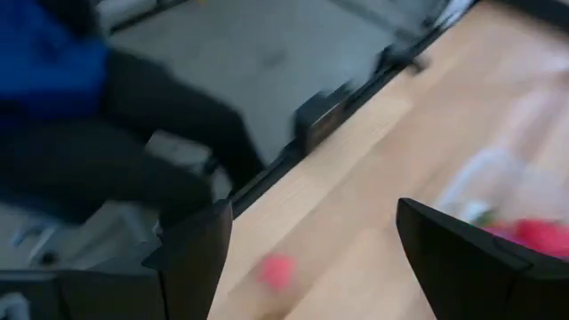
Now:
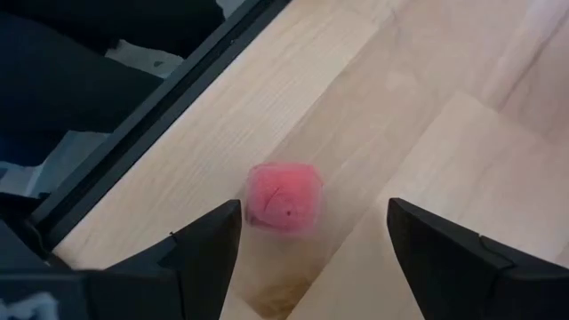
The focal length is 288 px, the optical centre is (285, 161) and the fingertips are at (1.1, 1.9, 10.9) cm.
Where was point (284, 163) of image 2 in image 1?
[278, 253]
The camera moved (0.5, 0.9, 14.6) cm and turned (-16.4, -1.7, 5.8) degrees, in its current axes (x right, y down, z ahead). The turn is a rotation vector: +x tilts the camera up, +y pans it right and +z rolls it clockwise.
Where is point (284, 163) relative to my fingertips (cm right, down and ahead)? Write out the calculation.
Match in image 1: (278, 253)
Lens distortion: small
With the camera's turn undone = (278, 253) rotated by (16.4, 1.7, -5.8) degrees = (292, 168)
Disparity in x = 292 - 284 = 8 px, too small to triangulate
Depth by eye ≈ 12.3 cm
Right of the camera = (x - centre x) · depth / focal length = (284 - 285) · 12.3 / 288 = 0.0 cm
Down from the camera = (y - centre y) · depth / focal length = (163 - 161) · 12.3 / 288 = 0.1 cm
From the fingertips = (right, down, depth) - fingertips = (0.0, 0.1, 12.3) - (1.1, 1.9, 10.9) = (-1.1, -1.8, 1.4) cm
Between the fingers? no
